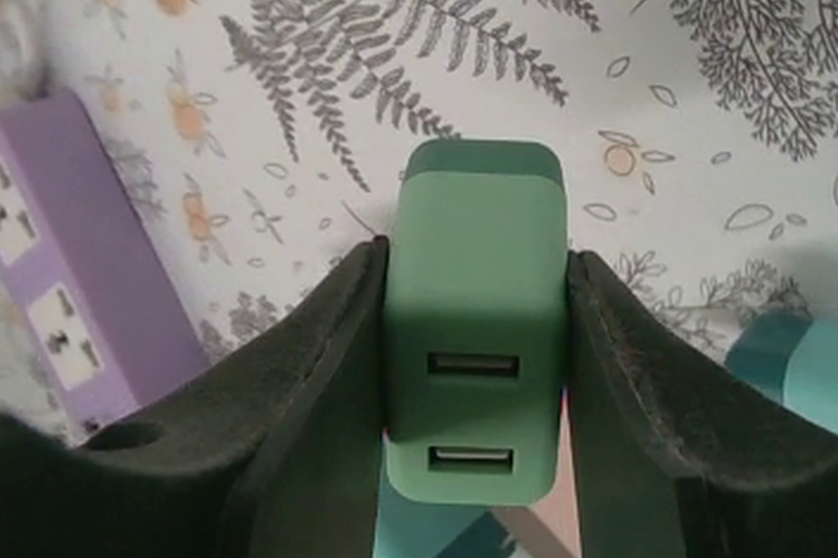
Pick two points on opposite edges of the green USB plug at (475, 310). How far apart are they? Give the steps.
Actual size: about 5.7 cm
Opposite edges: (475, 141), (475, 504)
Size in pixels = 504 - 141 = 363 px
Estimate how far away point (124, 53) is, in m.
0.316
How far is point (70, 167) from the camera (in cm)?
32.6
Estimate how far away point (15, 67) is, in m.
0.357
